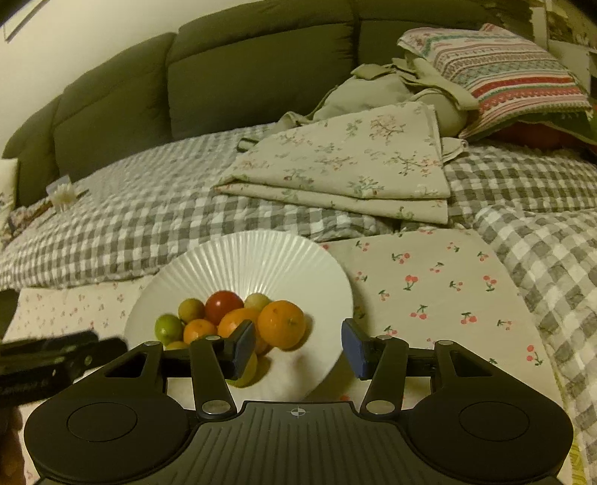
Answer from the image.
[request] how far away is the surface at (76, 279) from the camera in this shot
Report lengths in centimeters.
[reply] Roughly 35 centimetres
[request] Figure out whether the surface at (465, 317) or the surface at (150, 204) is nearer the camera.
[reply] The surface at (465, 317)
[request] Give me the depth of the surface at (128, 270). Report lengths in centimeters.
[reply] Roughly 34 centimetres
[request] How far is the surface at (279, 265) from me, looking through this camera? Report lengths in centimeters.
[reply] Roughly 28 centimetres
